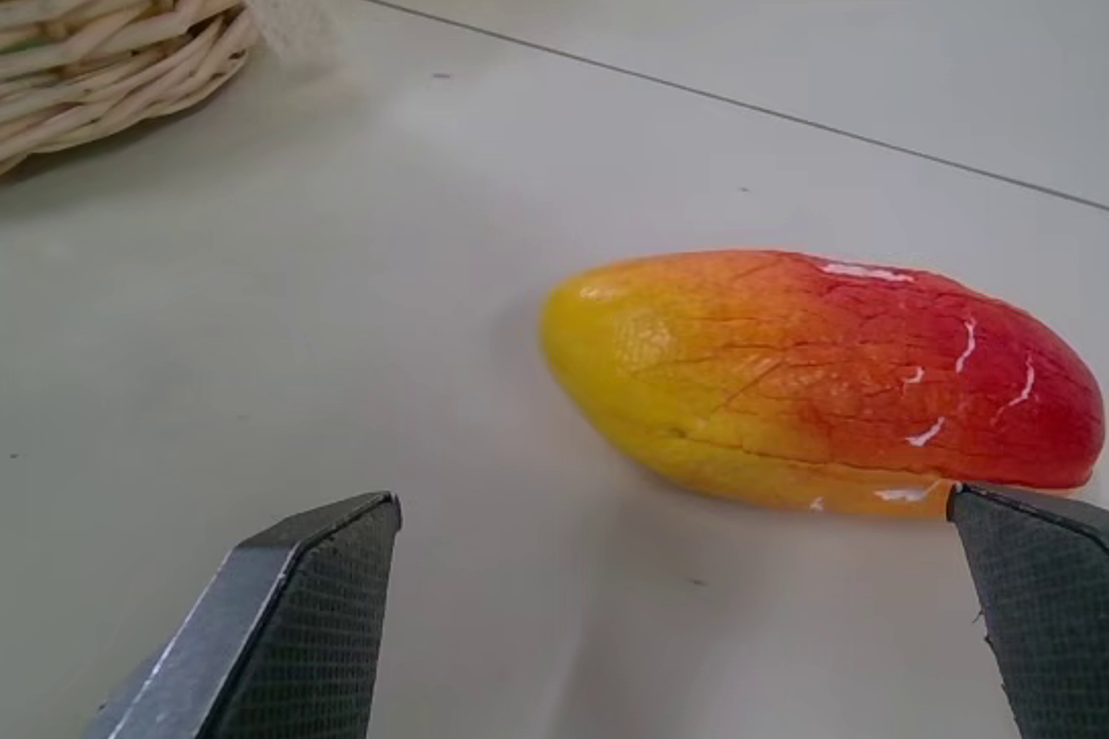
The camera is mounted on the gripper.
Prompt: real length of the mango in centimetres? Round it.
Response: 11 cm

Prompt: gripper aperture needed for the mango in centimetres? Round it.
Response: 5 cm

